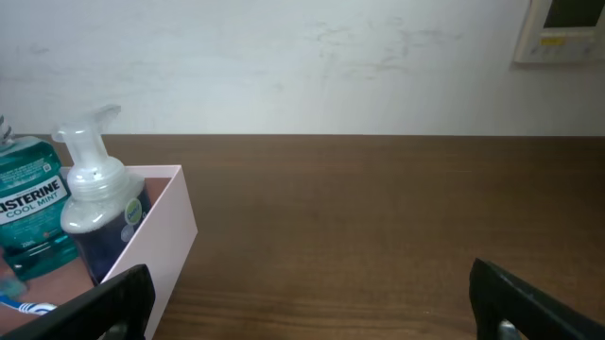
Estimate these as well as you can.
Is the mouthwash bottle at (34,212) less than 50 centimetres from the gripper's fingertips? yes
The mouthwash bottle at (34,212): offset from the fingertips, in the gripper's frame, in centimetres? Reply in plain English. It's 26.0 centimetres to the left, 9.1 centimetres down and 17.8 centimetres forward.
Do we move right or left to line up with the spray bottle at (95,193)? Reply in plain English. Left!
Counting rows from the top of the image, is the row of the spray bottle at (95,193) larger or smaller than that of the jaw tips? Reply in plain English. The row number is smaller for the spray bottle at (95,193).
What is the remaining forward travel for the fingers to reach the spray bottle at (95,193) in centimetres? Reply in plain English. About 14.2 centimetres, forward only.
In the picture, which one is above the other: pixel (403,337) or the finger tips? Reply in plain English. The finger tips appear above pixel (403,337) in the picture.
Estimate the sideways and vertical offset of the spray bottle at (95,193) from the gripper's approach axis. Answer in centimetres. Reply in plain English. To center the spray bottle at (95,193) on the tool axis, the gripper moves 16.6 centimetres to the left and 4.8 centimetres down.
